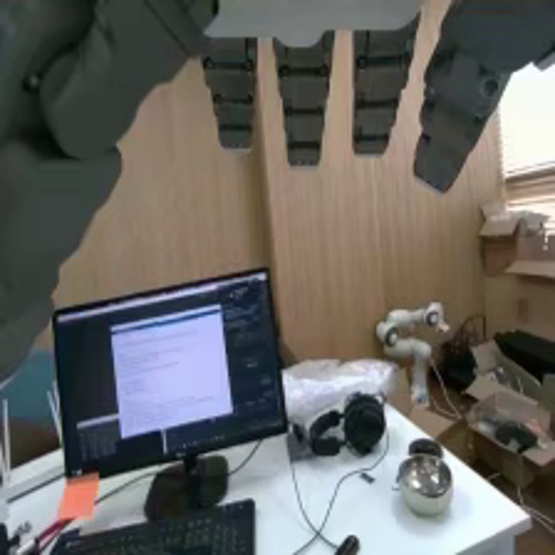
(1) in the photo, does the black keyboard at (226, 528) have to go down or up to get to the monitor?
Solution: Up
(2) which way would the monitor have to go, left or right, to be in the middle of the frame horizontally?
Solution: Right
